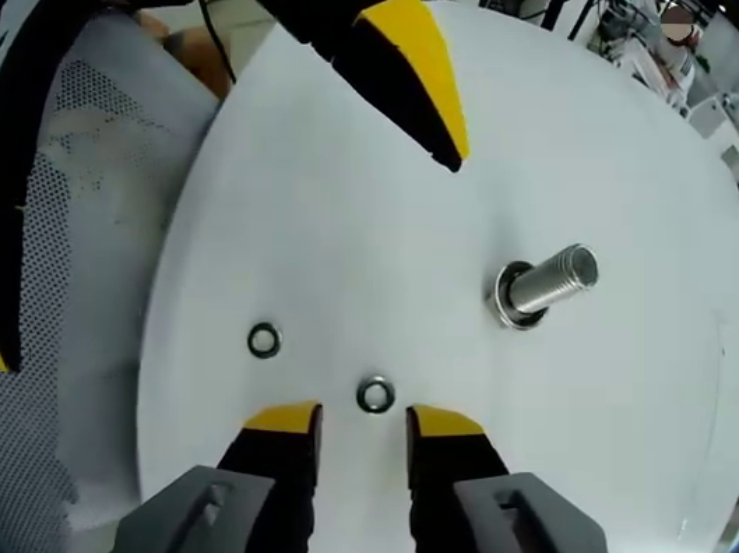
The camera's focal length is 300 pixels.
### Can I get the width of the small washer at (375, 397)?
(A) 1.9 cm
(B) 2.9 cm
(A) 1.9 cm

